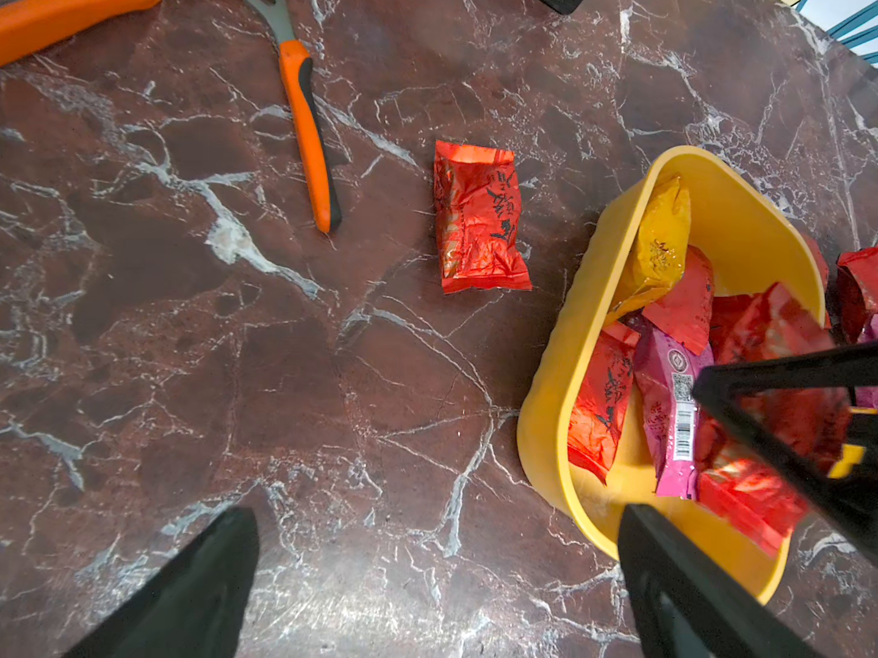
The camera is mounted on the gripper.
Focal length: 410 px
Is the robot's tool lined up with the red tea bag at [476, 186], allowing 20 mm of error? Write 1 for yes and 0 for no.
0
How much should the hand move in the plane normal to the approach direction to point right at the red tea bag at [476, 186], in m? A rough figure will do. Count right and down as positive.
0.02, -0.03
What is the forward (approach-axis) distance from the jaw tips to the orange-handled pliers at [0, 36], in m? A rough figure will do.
0.16
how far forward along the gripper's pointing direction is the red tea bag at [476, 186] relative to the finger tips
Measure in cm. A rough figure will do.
19
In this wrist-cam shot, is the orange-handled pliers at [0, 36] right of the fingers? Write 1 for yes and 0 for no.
0
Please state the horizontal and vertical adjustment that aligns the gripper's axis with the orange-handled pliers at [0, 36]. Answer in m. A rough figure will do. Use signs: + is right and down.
-0.21, -0.10
